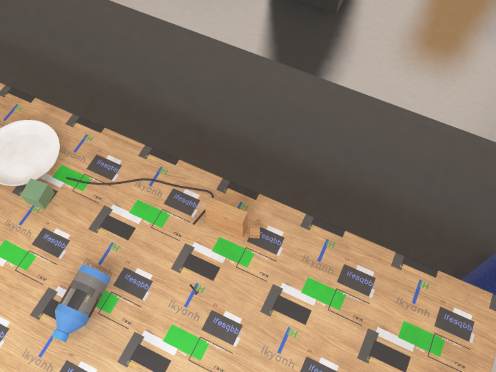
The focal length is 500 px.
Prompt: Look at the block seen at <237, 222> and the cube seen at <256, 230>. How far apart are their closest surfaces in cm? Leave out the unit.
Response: 0.6

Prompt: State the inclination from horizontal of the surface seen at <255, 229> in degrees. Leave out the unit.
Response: 0

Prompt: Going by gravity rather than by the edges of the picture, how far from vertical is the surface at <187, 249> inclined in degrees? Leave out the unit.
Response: 90

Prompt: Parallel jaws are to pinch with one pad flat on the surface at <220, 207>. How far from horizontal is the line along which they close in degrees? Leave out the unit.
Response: 90

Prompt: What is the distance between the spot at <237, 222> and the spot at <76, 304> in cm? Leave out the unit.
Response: 35.2

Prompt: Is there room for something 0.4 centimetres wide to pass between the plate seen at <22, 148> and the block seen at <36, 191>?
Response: Yes.

